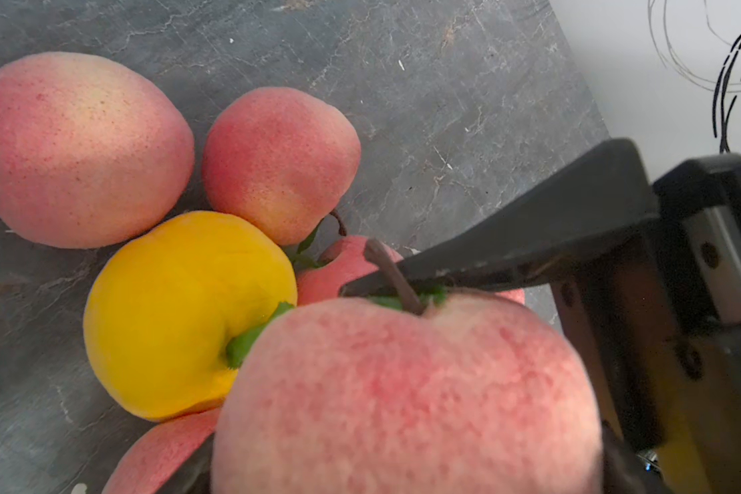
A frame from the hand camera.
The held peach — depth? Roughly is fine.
0.07 metres
